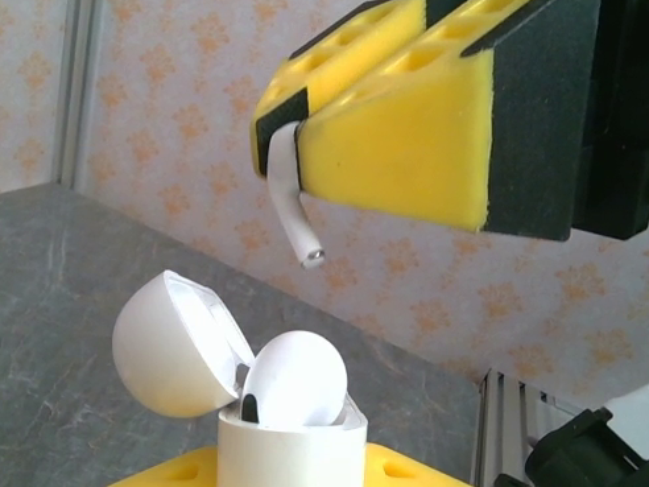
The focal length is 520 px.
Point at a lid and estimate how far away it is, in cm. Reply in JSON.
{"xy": [180, 346], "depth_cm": 6.7}
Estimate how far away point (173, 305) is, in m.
0.068
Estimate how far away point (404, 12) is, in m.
0.131
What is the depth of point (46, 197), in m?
0.767
